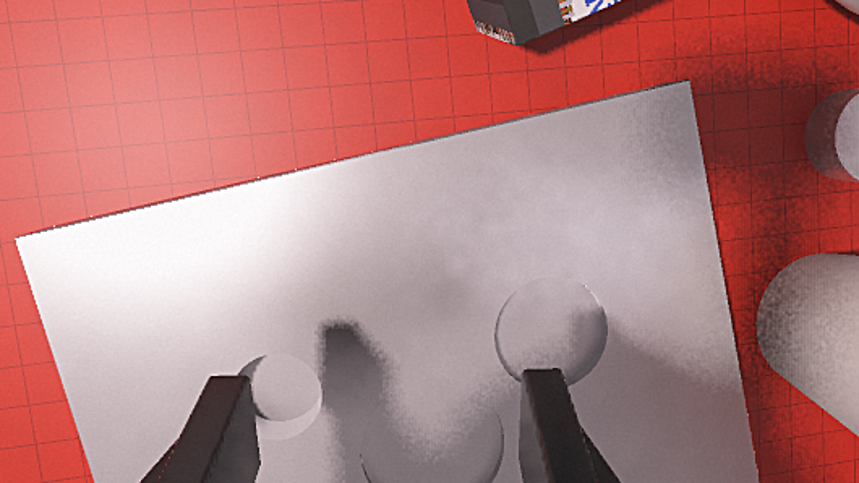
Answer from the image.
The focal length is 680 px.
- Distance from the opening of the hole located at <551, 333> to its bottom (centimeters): 0.5 centimetres
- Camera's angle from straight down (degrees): 11 degrees
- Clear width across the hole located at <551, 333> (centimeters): 4.0 centimetres
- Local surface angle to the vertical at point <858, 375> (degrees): 6 degrees
